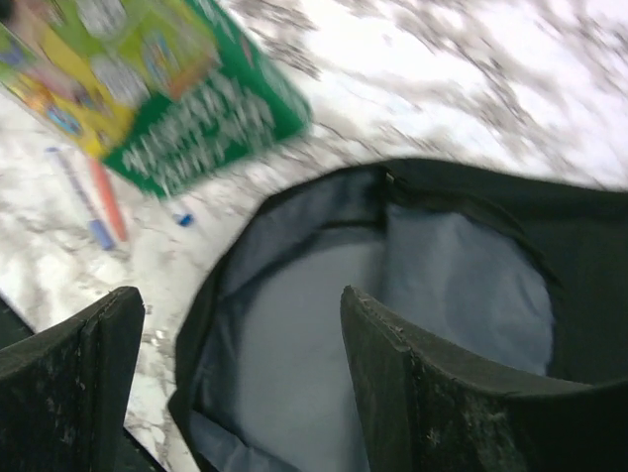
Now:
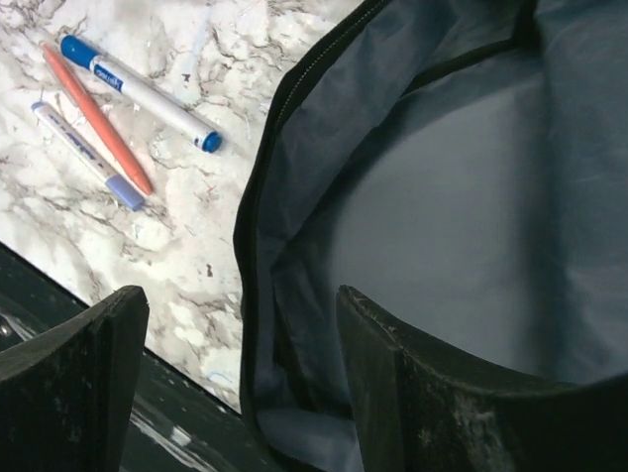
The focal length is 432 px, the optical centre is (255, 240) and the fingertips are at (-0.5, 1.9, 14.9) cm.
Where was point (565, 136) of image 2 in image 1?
[391, 270]
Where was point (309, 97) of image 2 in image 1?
[274, 211]
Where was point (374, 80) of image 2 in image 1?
[306, 216]
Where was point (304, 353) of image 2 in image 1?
[208, 383]
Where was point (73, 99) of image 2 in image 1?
[85, 157]
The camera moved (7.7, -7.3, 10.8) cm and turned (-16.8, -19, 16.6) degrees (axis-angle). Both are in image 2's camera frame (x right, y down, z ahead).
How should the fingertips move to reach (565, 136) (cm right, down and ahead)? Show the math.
Match in image 1: (391, 270)
Lens distortion: small
With the camera's turn undone = (391, 270) rotated by (16.8, 19, -16.6) degrees = (566, 61)
Disparity in y = 61 − 136 = -75 px
Pixels from centre = 61 − 240 = -179 px
Depth = (focal length × move down − pixels from centre × move ahead) / disparity = (432 × (-7.3) − (-179) × 10.8) / (-75) = (-3153.6 − (-1933.2)) / (-75) = -1220.4 / (-75) = 16.3 cm
Right of the camera ≈ 11.9 cm
Down from the camera ≈ -4.0 cm
From the fingertips = (right, down, depth) − fingertips = (11.9, -4.0, 16.3) − (-0.5, 1.9, 14.9) = (12.4, -5.9, 1.4) cm
Between the fingers? no
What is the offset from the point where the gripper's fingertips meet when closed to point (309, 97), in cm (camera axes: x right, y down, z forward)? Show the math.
Match in image 1: (274, 211)
Lens distortion: small
With the camera's turn undone = (274, 211) rotated by (16.8, 19, -16.6) degrees = (400, 43)
Disparity in x = 400 − 309 = 91 px
Pixels from centre = 400 − 255 = 145 px
Depth = (focal length × move right − pixels from centre × move ahead) / disparity = (432 × 7.7 − 145 × 10.8) / 91 = (3326.4 − 1566) / 91 = 1760.4 / 91 = 19.3 cm
Right of the camera = (x − centre x) × depth / focal length = (309 − 255) × 19.3 / 432 = 2.4 cm
Down from the camera = (y − centre y) × depth / focal length = (97 − 240) × 19.3 / 432 = -6.4 cm
From the fingertips = (right, down, depth) − fingertips = (2.4, -6.4, 19.3) − (-0.5, 1.9, 14.9) = (2.9, -8.3, 4.4) cm
Between the fingers? no
